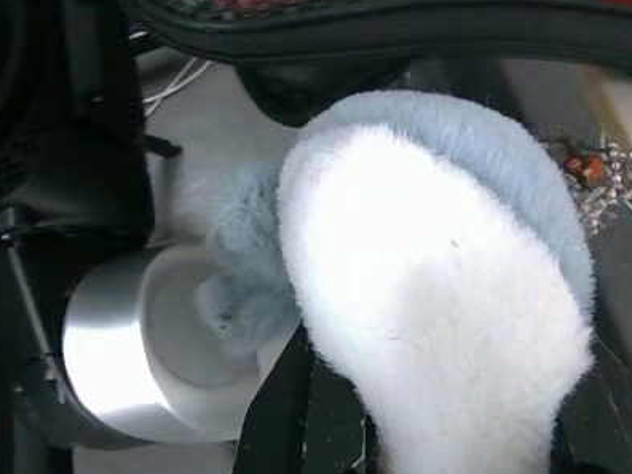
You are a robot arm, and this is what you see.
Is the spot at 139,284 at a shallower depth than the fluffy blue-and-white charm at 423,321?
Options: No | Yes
No
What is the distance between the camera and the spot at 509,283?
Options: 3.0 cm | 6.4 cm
6.4 cm
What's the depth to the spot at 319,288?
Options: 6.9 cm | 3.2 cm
6.9 cm
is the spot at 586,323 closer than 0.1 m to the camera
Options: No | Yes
Yes
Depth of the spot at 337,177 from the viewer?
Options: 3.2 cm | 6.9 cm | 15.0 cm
6.9 cm
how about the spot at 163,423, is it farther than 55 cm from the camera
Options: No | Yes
No
